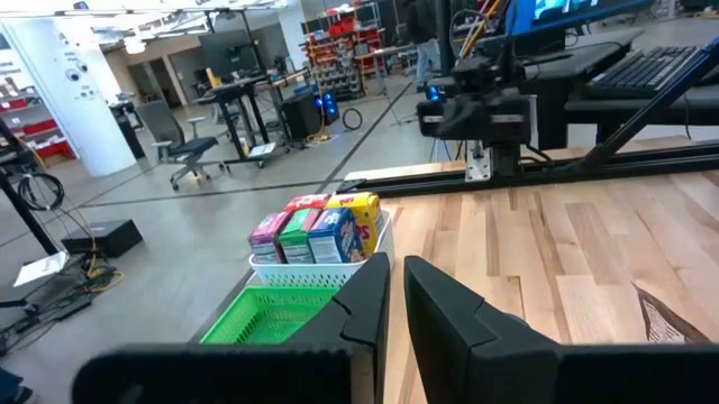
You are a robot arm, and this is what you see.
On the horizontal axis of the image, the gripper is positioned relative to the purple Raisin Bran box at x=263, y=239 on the right.
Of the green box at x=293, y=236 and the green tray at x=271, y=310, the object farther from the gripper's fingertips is the green tray.
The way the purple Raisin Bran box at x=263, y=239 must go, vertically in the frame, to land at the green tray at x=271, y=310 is down.
